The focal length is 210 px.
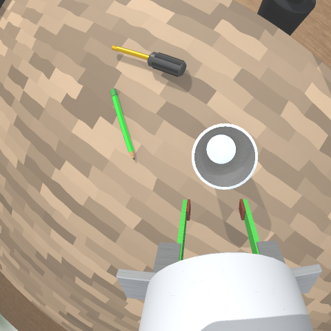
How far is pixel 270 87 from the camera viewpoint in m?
0.283

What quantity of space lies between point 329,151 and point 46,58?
571mm

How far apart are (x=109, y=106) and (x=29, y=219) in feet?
1.135

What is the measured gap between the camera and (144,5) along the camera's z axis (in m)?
0.302

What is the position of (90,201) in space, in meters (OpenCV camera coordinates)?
(-0.144, 0.066, 0.383)

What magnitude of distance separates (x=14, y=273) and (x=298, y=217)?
31.78 inches

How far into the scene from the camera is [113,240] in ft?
1.271

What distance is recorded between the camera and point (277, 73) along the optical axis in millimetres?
276

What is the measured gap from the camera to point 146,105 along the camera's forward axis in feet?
1.083

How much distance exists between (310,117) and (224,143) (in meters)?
0.151

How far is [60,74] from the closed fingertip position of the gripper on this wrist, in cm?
37.6

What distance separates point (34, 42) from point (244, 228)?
0.582 m

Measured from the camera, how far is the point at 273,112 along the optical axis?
288mm

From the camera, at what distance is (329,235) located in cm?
29.5

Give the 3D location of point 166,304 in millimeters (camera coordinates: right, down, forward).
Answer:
(-2, 49, 63)

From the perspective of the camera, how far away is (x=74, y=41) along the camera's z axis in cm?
34.0

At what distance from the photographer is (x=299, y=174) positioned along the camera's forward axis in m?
0.294

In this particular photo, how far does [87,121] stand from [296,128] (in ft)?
1.157

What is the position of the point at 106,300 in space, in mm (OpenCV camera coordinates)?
(-159, 324, 431)
